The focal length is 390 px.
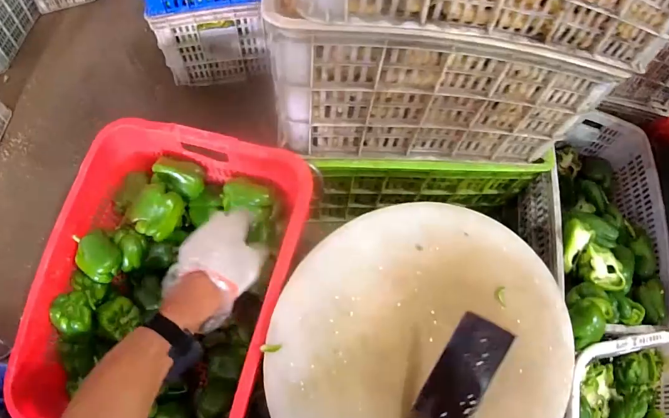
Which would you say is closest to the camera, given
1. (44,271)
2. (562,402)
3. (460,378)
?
(460,378)

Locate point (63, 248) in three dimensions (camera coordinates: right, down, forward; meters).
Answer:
(-0.486, 0.063, 0.566)

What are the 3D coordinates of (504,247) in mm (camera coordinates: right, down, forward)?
(265, 56, 559)

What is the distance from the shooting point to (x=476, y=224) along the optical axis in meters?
0.573

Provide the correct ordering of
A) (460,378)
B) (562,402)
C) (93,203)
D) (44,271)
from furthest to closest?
1. (93,203)
2. (44,271)
3. (562,402)
4. (460,378)

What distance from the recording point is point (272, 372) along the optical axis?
47.3cm

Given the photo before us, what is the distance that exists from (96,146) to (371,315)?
570 millimetres

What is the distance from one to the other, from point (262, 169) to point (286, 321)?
27.5 cm

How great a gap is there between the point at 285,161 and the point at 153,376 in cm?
39.3

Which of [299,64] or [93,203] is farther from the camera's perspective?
[93,203]

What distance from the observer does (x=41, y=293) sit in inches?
20.05

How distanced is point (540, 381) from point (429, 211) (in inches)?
12.58

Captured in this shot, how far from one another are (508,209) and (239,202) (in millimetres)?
579

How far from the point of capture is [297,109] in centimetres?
52.1

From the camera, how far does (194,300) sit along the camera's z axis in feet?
1.354

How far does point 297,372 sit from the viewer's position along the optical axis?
474 mm

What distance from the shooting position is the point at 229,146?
63.1cm

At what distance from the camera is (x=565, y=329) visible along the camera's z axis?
0.509m

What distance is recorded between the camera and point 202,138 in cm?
62.4

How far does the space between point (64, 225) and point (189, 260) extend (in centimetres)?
34.0

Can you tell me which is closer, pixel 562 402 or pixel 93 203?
pixel 562 402

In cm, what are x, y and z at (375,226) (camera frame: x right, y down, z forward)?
(6.0, 2.5, 55.9)
